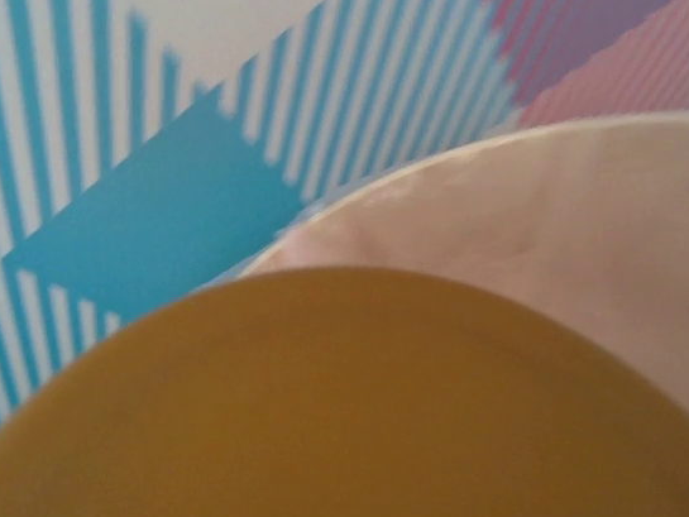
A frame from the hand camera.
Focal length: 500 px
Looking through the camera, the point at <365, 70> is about 16cm away.
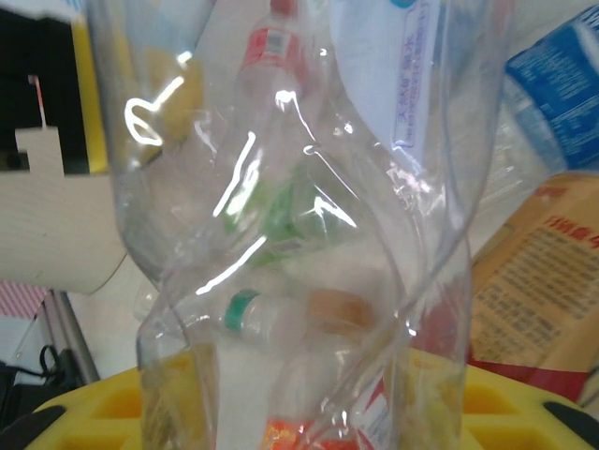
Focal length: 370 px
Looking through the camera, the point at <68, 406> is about 6cm away.
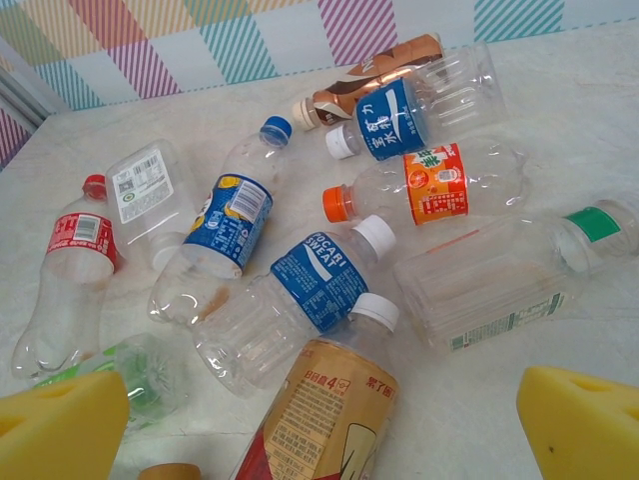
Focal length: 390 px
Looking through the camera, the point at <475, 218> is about 32cm away.
